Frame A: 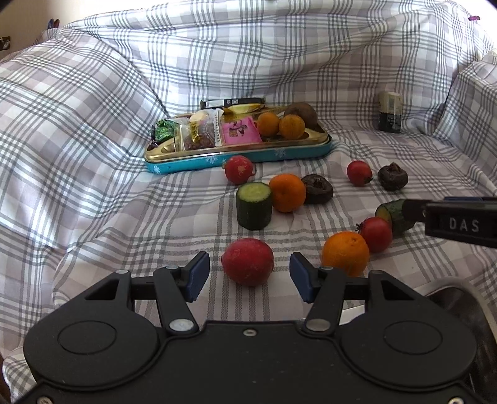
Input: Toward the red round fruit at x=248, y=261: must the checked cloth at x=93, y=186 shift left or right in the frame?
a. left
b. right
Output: b
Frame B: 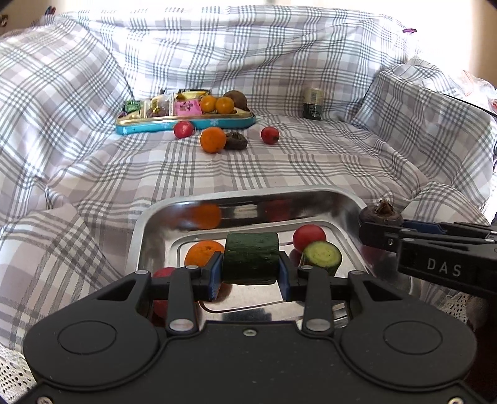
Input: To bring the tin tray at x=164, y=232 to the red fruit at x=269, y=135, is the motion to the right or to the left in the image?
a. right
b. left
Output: a
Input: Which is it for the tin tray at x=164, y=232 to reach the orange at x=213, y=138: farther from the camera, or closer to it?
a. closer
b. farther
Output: b
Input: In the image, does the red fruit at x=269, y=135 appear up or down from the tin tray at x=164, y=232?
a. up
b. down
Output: a
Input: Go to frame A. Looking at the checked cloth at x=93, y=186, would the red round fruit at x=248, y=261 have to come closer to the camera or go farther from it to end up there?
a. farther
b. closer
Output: a
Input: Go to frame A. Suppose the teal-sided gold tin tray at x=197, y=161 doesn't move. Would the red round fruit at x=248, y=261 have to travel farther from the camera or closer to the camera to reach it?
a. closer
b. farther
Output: b
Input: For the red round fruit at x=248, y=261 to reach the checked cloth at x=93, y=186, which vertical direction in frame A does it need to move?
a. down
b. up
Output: b
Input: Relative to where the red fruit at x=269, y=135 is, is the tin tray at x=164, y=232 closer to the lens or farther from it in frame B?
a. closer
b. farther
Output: a
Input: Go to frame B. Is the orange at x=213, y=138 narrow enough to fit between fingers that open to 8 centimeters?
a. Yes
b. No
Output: a
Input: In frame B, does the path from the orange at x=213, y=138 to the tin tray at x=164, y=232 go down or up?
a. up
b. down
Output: b
